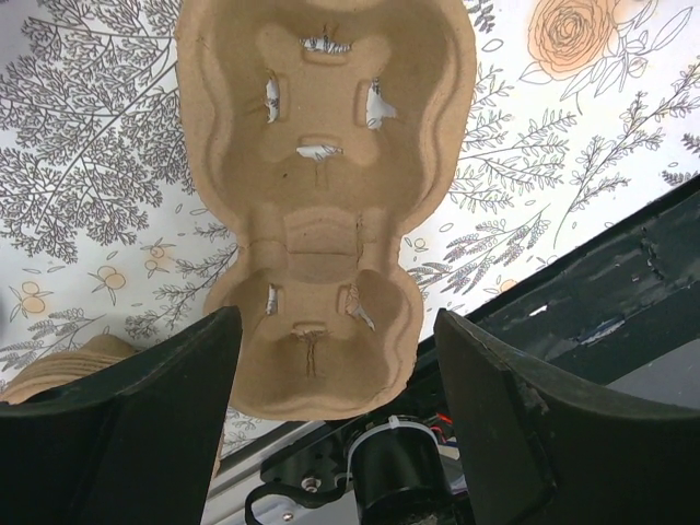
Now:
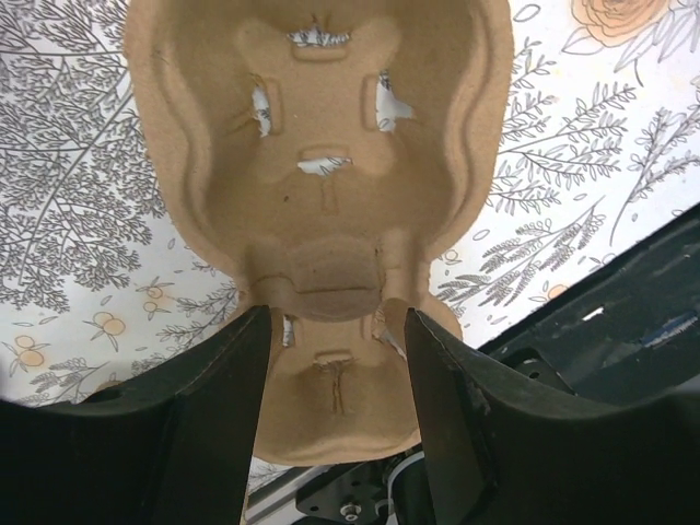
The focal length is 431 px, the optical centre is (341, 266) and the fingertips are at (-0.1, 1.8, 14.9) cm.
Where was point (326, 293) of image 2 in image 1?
[312, 255]
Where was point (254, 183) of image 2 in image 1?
[259, 159]
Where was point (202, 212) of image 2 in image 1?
[218, 174]
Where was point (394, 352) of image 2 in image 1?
[364, 325]
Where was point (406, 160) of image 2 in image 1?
[387, 153]
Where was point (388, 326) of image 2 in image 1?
[361, 302]
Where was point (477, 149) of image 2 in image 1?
[444, 144]
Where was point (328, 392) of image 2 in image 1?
[303, 356]
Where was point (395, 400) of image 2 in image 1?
[362, 368]
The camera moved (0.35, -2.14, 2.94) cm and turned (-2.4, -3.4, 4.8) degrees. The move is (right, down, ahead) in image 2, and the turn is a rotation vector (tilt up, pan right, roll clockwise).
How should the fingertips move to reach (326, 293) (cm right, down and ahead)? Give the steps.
Match in image 1: (312, 255)
Lens distortion: small
With the camera's turn undone = (312, 255) rotated by (2.4, 3.4, -4.8) degrees = (336, 238)
Disparity in y = 238 - 293 = -55 px
Pixels from centre = 238 - 266 = -28 px
Depth = (focal length * move down - pixels from centre * move ahead) / disparity = (431 * (-2.14) - (-28) * 2.94) / (-55) = (-922.34 - (-82.32)) / (-55) = -840.02 / (-55) = 15.3 cm
Right of the camera = (x - centre x) * depth / focal length = (326 - 341) * 15.3 / 431 = -0.5 cm
Down from the camera = (y - centre y) * depth / focal length = (293 - 266) * 15.3 / 431 = 1.0 cm
Offset = (right, down, depth) - fingertips = (-0.5, 1.0, 15.3) - (-0.1, 1.8, 14.9) = (-0.4, -0.8, 0.4) cm
Between the fingers? maybe
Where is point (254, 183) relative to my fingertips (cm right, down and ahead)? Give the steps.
Match in image 1: (259, 159)
Lens distortion: small
With the camera's turn undone = (259, 159) rotated by (2.4, 3.4, -4.8) degrees = (275, 147)
Disparity in y = 147 - 183 = -36 px
Pixels from centre = 147 - 266 = -119 px
Depth = (focal length * move down - pixels from centre * move ahead) / disparity = (431 * (-2.14) - (-119) * 2.94) / (-36) = (-922.34 - (-349.86)) / (-36) = -572.48 / (-36) = 15.9 cm
Right of the camera = (x - centre x) * depth / focal length = (254 - 341) * 15.9 / 431 = -3.2 cm
Down from the camera = (y - centre y) * depth / focal length = (183 - 266) * 15.9 / 431 = -3.1 cm
Offset = (right, down, depth) - fingertips = (-3.2, -3.1, 15.9) - (-0.1, 1.8, 14.9) = (-3.1, -4.9, 1.0) cm
Between the fingers? no
